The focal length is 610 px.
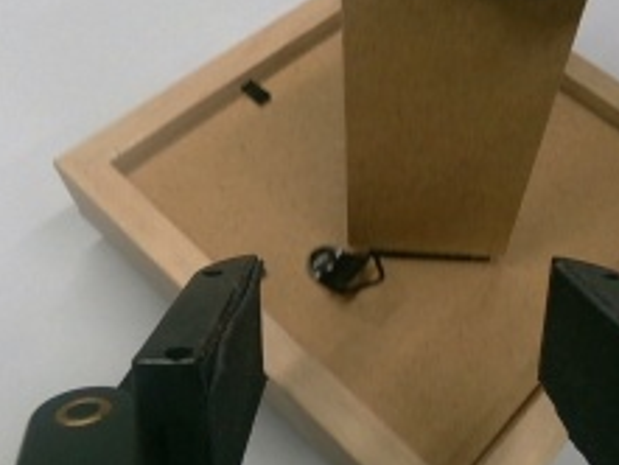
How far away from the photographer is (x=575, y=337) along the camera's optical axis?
76 millimetres

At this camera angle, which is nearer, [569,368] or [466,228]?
[569,368]

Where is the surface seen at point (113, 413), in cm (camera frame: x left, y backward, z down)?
(1.8, -5.7, 1.7)

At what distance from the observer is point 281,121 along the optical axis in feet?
0.501

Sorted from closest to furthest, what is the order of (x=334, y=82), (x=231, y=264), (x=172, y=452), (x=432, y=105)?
(x=172, y=452) < (x=231, y=264) < (x=432, y=105) < (x=334, y=82)

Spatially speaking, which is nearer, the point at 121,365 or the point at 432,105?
the point at 432,105

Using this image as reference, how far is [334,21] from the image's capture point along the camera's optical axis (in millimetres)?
167

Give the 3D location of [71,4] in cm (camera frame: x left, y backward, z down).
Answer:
(7.9, -21.3, -7.6)

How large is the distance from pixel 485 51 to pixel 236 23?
12.8 centimetres

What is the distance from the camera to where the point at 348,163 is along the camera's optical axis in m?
0.120

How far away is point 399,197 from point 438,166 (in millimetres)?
11

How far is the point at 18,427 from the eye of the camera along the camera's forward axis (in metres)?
0.136

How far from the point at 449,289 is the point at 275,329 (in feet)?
0.128

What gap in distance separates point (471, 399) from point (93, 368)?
0.088 m

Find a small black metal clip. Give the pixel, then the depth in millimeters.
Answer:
(345,270), 130 millimeters

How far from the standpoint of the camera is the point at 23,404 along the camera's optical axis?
13.9 cm

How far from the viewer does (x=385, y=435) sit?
0.360ft

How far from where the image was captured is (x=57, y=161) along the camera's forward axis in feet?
0.458

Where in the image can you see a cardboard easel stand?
(449,93)
